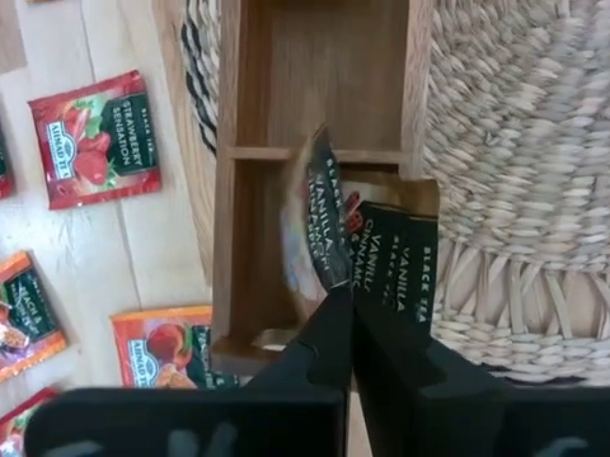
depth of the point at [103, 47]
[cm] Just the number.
23.1
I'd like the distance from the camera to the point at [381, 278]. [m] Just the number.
0.130
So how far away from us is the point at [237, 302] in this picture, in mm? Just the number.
170
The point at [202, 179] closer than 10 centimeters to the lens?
no
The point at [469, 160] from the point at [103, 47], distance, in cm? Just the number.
20.6
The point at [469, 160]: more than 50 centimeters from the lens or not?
no
